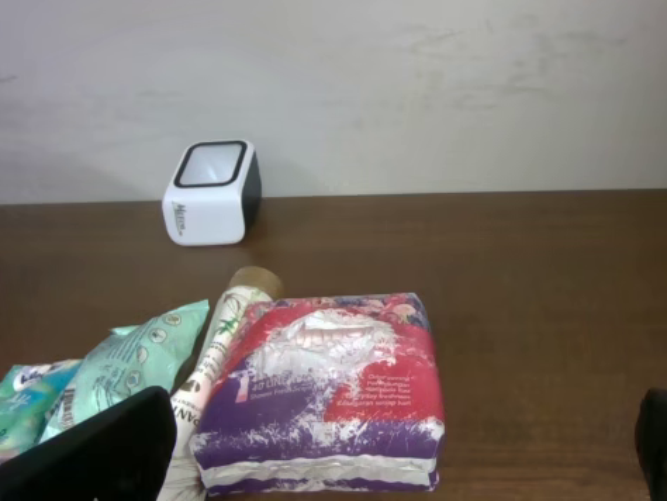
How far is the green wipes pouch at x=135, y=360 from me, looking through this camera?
29.4 cm
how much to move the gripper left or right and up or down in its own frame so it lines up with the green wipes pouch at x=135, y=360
Left by 17.2 cm / down by 11.9 cm
